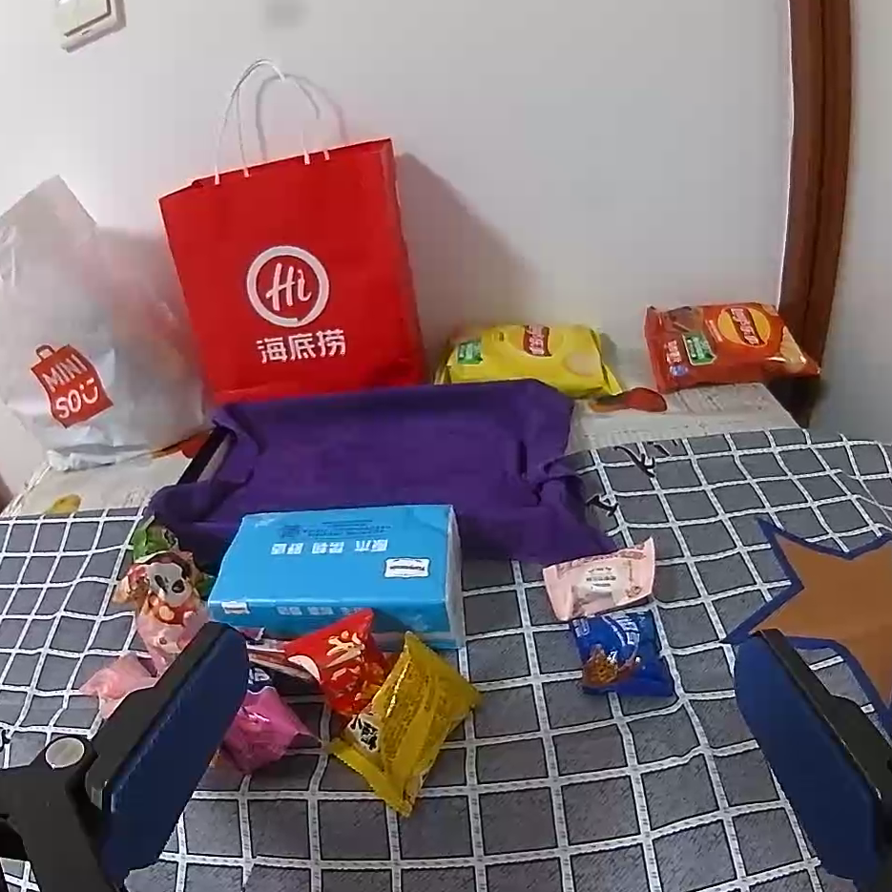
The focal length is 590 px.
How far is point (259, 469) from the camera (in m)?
0.542
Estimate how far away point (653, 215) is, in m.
0.614
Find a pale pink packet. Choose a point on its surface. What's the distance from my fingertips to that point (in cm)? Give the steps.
Where the fingertips would meet: pixel (495, 626), depth ≈ 12.9 cm
Pale pink packet: pixel (598, 581), depth ≈ 37.0 cm
Ahead = object depth − fingertip depth = 37.0 − 12.9 = 24.1 cm
Right of the fingertips ≈ 6.8 cm
Down from the fingertips ≈ 3.9 cm
Distance = √(ahead² + right² + down²) = √(24.1² + 6.8² + 3.9²) = 25.3 cm
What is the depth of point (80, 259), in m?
0.457
